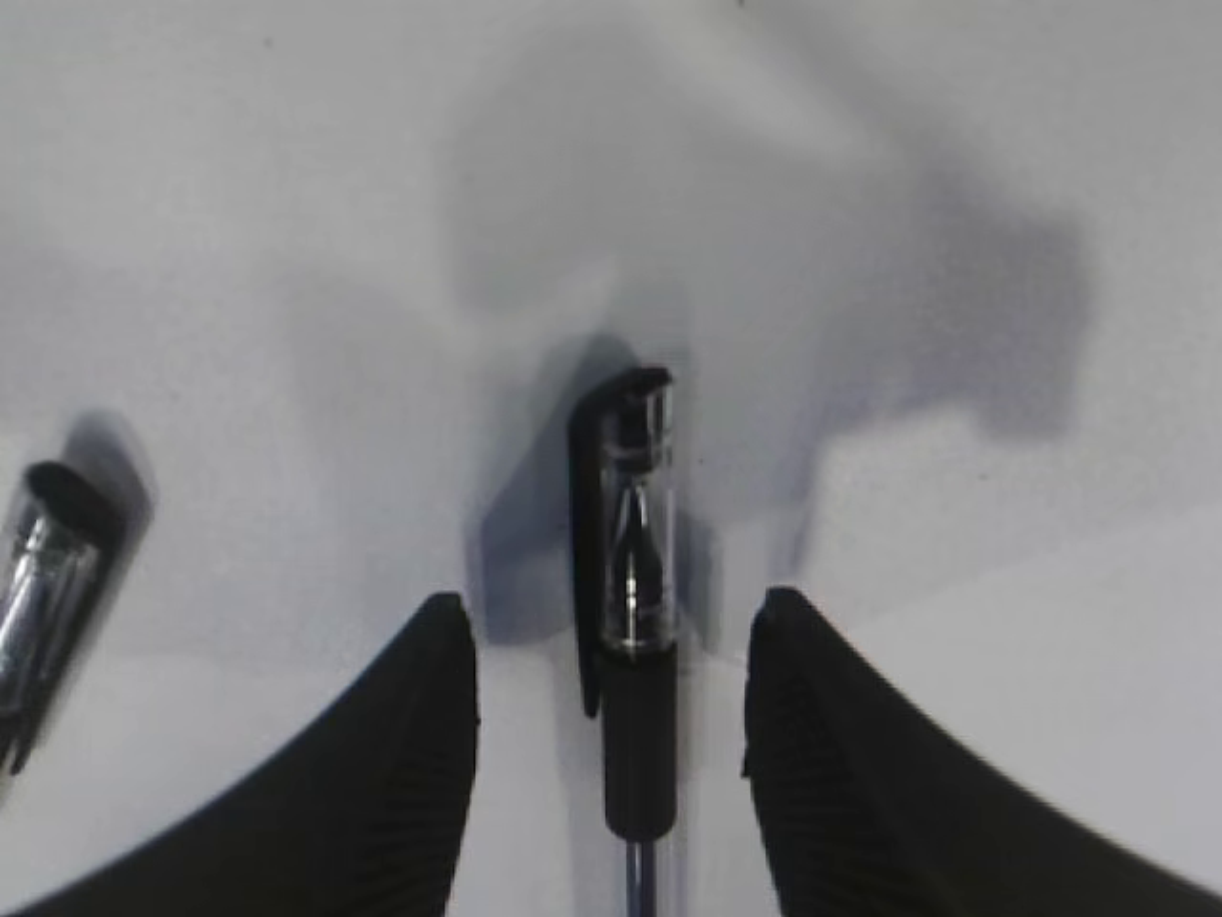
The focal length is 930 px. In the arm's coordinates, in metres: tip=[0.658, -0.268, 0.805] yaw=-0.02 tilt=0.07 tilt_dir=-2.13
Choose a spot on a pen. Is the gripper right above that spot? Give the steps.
Pen: at (621, 488)
Going straight down, the gripper lands at: (606, 617)
Gap right in the image ≈ 0.002 m
Gap up in the image ≈ 0.018 m
Image right, in the arm's axes = (cos(yaw), sin(yaw)) = (cos(-0.02), sin(-0.02)) = (1.000, -0.020)
Image up, in the arm's axes = (-sin(yaw), cos(yaw)) = (0.020, 1.000)
Move = gap right · image right + gap up · image up = 0.002 · (1.000, -0.020) + 0.018 · (0.020, 1.000) = (0.002, 0.018) m
New position = tip + move = (0.658, -0.268) + (0.002, 0.018) = (0.660, -0.250) m
Length of the move = √(0.002² + 0.018²) = 0.018 m
Lined up (within 0.02 m)? 0.018 < 0.02, so yes
